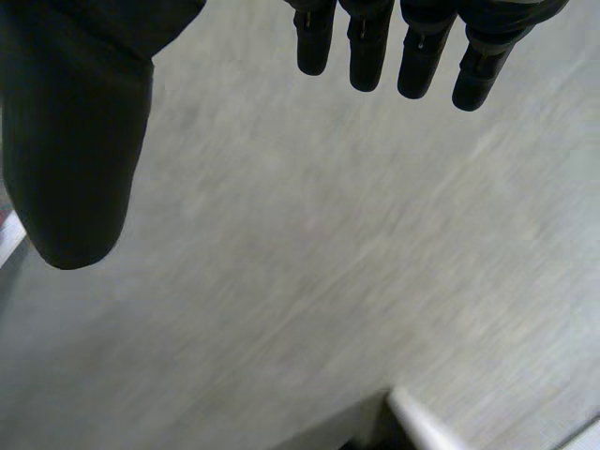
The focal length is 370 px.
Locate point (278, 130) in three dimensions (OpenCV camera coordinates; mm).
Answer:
(-33, -167, 675)

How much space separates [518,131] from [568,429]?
4.933ft

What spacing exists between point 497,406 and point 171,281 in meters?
1.272

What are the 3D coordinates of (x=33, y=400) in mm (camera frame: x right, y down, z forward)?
(-554, 376, 769)

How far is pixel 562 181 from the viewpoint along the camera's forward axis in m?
0.943

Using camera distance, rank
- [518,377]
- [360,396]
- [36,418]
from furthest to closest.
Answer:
[518,377] > [360,396] > [36,418]

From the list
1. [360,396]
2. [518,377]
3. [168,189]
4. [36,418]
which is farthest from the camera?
[518,377]

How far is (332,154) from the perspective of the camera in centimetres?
72.6

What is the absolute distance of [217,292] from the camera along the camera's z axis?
0.783 metres

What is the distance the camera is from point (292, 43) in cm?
62.1

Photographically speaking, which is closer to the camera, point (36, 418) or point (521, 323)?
point (36, 418)

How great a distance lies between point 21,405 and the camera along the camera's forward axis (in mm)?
765

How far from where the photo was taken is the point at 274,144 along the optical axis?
684 millimetres

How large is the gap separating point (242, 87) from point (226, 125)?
69 millimetres

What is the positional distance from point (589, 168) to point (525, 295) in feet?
1.307

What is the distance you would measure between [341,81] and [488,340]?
940 mm

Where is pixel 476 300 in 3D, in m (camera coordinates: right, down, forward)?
(0.510, 0.223, 1.042)

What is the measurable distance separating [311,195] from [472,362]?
32.93 inches

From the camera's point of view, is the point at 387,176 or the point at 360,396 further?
the point at 360,396

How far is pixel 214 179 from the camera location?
679mm

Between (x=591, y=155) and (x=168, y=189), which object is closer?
(x=168, y=189)

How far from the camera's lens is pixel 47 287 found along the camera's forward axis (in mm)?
674

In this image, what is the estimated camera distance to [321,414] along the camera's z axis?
106.0 cm
